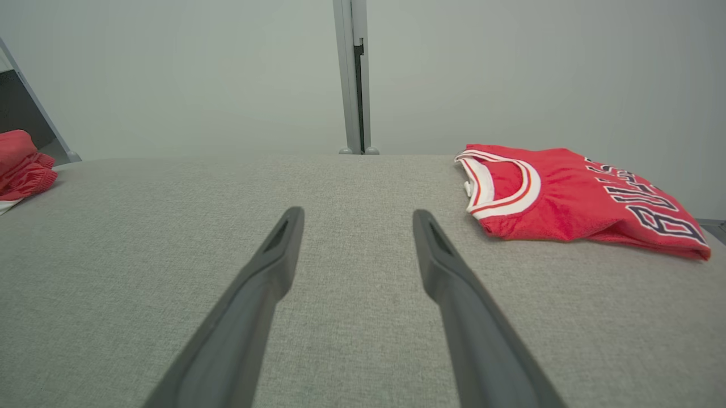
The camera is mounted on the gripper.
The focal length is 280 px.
[request] Tell me the distance between the camera and the spot at (381, 251). A rough figure will do.
[reply] about 0.25 m
[request] Tell me the distance between the camera and the spot at (370, 56). A rough figure will do.
[reply] about 0.62 m
[request] Tell me the distance between the camera and the spot at (598, 96). A rough figure will do.
[reply] about 0.59 m
[request] Tell me the distance between the camera and the spot at (240, 162). A rough figure will do.
[reply] about 0.45 m
[request] Tell me the distance between the camera and the spot at (305, 192). A rough figure will do.
[reply] about 0.34 m
[request] Tell me the distance between the camera and the spot at (113, 17). A rough figure will do.
[reply] about 0.64 m
[request] camera to the spot at (428, 283) distance pls
A rough figure will do.
[reply] about 0.08 m
